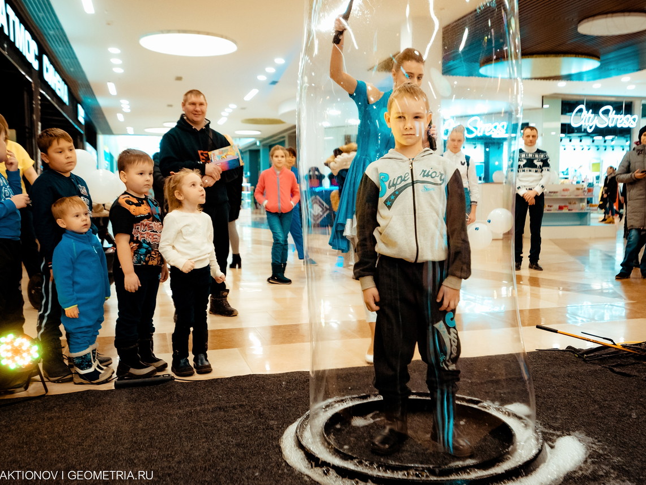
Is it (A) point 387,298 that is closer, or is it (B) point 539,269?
(A) point 387,298

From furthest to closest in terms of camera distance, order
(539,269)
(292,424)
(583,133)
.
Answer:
1. (583,133)
2. (539,269)
3. (292,424)

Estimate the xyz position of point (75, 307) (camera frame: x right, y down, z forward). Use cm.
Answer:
(-114, 30, 253)

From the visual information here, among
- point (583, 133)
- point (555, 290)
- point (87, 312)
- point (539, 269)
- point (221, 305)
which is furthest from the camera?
point (583, 133)

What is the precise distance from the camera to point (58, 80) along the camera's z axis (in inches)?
405

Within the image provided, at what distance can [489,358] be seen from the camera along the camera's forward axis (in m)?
1.79

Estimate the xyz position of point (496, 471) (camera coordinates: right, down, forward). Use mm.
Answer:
(510, 670, 1585)

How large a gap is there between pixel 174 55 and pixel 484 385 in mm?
10615

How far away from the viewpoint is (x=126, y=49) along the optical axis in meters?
10.5

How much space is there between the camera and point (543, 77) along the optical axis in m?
11.8

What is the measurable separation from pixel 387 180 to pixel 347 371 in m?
0.70

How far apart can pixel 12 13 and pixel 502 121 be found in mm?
6568

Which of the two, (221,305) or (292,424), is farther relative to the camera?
(221,305)

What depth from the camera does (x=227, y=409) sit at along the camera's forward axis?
2183 millimetres

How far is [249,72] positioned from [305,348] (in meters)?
10.6

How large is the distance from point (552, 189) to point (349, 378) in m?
11.5

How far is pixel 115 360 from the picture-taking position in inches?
118

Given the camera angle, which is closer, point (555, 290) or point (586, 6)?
point (555, 290)

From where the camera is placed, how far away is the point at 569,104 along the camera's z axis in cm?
1574

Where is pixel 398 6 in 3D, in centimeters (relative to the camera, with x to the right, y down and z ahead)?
(24, -76, 175)

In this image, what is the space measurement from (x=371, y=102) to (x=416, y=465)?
114 cm

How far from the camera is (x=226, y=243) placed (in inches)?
150

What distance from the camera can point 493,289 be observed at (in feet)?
5.99
